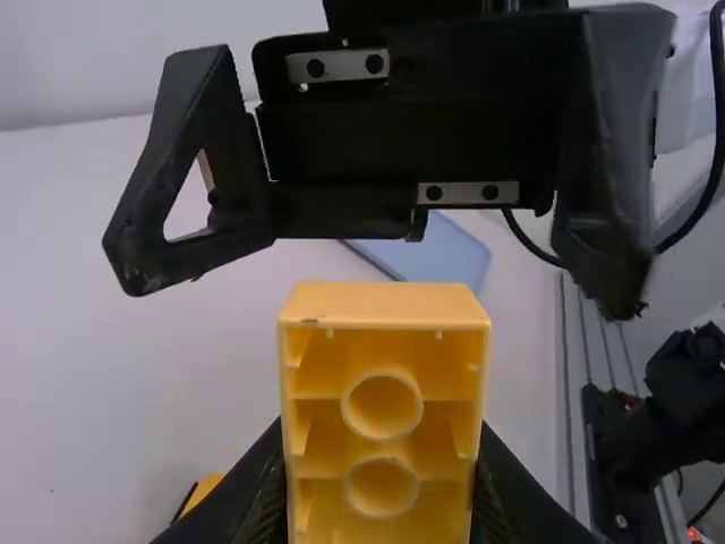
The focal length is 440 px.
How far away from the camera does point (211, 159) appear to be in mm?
138

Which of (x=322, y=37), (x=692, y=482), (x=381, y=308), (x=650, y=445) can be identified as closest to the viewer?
(x=381, y=308)

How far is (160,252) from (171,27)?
616 millimetres

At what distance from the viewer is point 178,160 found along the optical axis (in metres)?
0.106

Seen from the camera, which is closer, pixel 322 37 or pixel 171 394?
pixel 322 37

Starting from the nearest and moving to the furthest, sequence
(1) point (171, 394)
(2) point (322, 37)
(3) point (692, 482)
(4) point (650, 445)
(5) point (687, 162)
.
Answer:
1. (2) point (322, 37)
2. (1) point (171, 394)
3. (4) point (650, 445)
4. (3) point (692, 482)
5. (5) point (687, 162)

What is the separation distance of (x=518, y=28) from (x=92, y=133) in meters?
0.557

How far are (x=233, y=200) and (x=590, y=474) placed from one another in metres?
0.458

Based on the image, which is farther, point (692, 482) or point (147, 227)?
point (692, 482)

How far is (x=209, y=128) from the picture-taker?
4.72 inches

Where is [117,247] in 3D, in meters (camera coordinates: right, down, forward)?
(-0.052, -0.006, 0.090)

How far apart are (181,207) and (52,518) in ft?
1.094

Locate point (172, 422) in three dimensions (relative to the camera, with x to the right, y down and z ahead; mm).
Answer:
(-141, 103, 311)

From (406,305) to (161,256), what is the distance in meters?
0.061

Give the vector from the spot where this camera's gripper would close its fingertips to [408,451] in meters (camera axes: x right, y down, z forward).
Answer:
(0.006, -0.004, -0.018)

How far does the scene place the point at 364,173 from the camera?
0.158 m

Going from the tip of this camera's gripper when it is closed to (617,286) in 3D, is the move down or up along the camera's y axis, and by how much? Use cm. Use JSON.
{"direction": "up", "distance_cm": 3.3}

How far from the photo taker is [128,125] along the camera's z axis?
57.2 centimetres

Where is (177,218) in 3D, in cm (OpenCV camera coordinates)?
(-21.2, -6.3, 47.8)

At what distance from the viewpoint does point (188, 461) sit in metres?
0.296

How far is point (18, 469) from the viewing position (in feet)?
0.815

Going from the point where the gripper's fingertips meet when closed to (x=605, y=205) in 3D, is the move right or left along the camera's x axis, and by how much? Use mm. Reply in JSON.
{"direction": "right", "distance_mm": 41}

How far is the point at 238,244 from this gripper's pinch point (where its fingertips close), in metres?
0.075

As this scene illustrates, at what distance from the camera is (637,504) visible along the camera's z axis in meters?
0.422

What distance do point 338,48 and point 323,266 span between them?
0.411m

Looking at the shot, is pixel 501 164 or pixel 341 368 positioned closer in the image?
pixel 341 368

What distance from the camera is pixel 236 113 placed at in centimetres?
13.5
